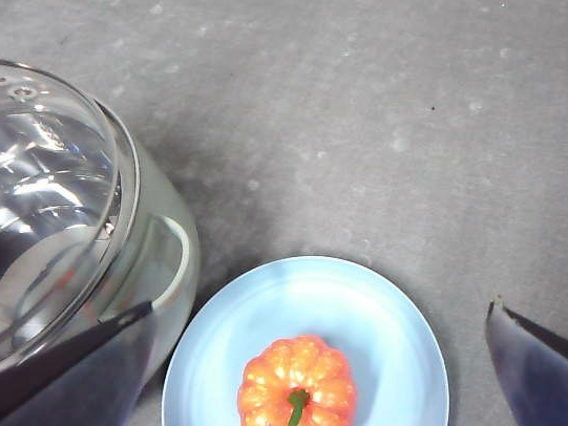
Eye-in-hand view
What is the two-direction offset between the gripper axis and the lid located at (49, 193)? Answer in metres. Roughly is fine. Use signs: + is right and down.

[-0.23, 0.05]

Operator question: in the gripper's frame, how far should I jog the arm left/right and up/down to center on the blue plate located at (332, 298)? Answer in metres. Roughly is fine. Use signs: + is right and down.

[0.01, 0.12]

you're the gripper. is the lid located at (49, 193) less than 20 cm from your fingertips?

no

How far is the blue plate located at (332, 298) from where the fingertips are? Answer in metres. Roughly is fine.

0.25

